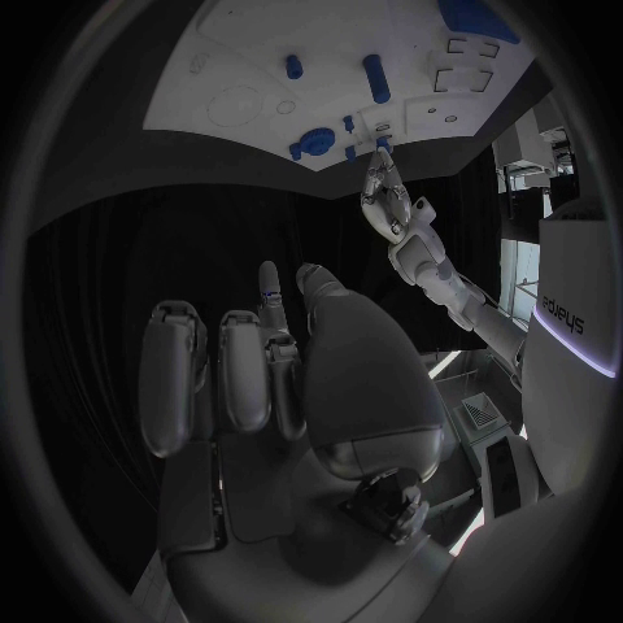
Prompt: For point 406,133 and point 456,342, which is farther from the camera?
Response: point 456,342

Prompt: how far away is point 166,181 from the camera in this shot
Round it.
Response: 0.21 m

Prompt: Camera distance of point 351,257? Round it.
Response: 0.96 m

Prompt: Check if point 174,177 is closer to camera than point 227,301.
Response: yes

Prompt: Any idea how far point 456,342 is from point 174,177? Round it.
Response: 1.82 m

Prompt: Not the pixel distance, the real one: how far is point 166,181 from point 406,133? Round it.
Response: 0.43 m

